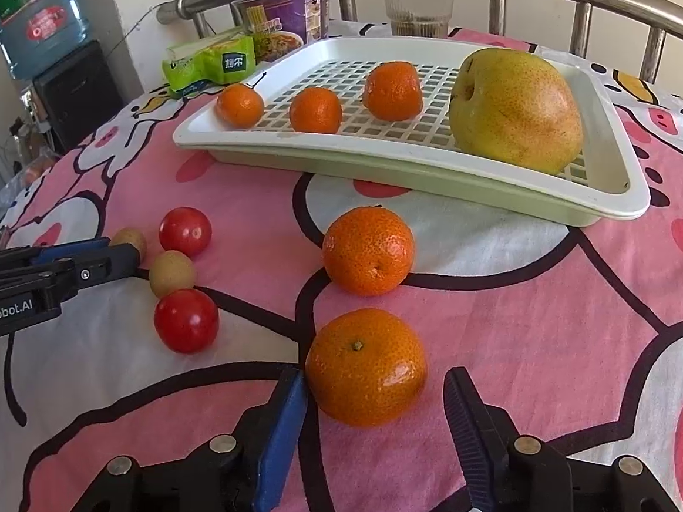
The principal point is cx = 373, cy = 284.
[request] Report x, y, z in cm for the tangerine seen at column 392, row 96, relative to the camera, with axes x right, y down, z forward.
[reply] (1.4, -12.5, 21.8)
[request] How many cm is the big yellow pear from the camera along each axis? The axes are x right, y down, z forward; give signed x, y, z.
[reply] (6.6, -8.0, 14.5)
